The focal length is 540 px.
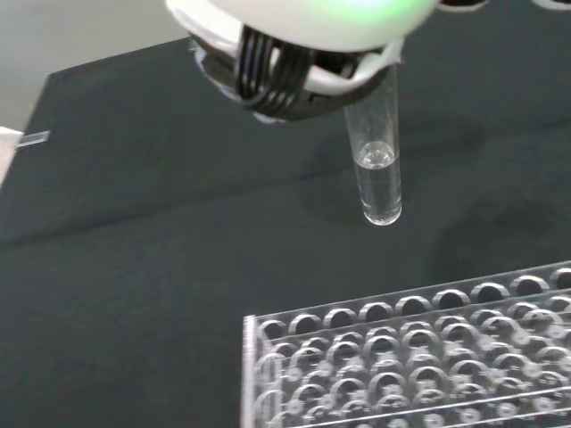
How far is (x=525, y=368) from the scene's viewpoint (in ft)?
1.223

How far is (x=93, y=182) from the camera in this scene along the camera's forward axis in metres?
0.628

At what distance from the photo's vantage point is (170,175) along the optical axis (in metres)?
0.603

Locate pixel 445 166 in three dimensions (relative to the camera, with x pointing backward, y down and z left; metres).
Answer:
(-0.512, -0.046, -0.147)

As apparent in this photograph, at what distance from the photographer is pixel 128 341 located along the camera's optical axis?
47.5 cm

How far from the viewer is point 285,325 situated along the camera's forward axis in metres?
0.392

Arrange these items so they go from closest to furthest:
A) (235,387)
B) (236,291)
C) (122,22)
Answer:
1. (235,387)
2. (236,291)
3. (122,22)

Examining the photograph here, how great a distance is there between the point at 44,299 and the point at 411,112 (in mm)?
412

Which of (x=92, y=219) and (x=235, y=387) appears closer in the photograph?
(x=235, y=387)

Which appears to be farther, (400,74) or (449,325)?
(400,74)

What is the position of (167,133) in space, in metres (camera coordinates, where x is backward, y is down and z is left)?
(-0.654, -0.098, 0.144)

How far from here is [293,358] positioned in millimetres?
409

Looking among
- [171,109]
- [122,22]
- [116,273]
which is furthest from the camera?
[122,22]

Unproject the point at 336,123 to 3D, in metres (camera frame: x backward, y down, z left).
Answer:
(-0.589, -0.099, -0.053)

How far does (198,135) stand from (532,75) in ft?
1.194

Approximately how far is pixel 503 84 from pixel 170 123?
1.237 ft

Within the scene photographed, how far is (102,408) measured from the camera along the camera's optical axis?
17.33 inches

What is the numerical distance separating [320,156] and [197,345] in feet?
0.749

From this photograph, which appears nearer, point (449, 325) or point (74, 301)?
point (449, 325)

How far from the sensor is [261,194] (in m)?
0.548

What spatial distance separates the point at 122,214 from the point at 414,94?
1.106ft

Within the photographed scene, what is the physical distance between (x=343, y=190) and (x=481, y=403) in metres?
0.232

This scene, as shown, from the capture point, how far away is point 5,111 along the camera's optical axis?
48.57 inches
